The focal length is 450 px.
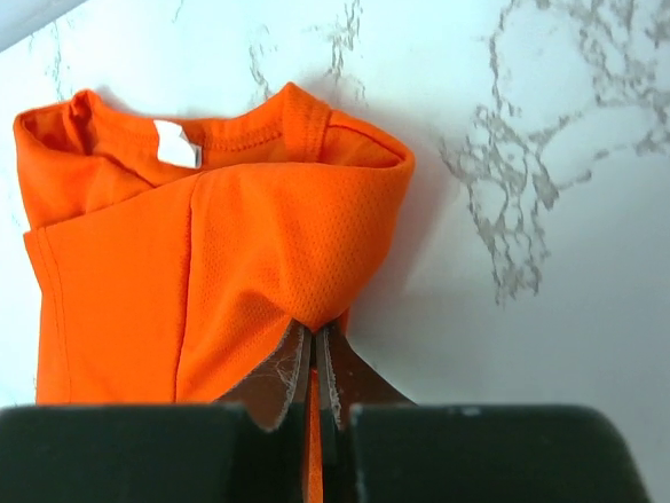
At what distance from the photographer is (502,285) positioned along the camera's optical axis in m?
0.122

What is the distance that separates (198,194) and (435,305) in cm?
9.8

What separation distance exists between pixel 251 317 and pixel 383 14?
4.21 inches

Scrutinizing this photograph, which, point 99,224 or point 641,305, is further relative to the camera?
point 99,224

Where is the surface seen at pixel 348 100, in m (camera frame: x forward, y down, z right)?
(0.146, -0.049, 0.004)

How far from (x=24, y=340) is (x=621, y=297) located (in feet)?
1.150

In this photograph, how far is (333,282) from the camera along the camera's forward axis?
127mm

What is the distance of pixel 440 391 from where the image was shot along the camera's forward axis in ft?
0.435

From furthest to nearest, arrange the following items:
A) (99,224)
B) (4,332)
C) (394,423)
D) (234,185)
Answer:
(4,332) > (99,224) > (234,185) > (394,423)

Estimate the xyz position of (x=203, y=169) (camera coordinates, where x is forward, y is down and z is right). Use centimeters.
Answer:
(18.1, -3.4, -5.4)

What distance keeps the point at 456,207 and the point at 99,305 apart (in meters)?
0.184

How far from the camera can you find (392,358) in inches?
5.56

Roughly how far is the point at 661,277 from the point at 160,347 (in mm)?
182

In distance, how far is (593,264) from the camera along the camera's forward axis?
109 mm

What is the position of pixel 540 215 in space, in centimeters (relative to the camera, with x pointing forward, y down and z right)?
(11.6, -0.9, 5.2)

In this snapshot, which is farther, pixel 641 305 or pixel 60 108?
pixel 60 108

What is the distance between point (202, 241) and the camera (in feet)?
0.557

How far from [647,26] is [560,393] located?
8.8cm

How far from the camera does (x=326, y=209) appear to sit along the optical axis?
126 millimetres

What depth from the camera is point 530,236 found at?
0.117 metres

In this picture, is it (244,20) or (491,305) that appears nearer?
(491,305)

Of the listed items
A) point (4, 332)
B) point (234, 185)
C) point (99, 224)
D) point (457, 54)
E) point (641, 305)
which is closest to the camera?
point (641, 305)

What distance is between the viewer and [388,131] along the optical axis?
0.138 metres
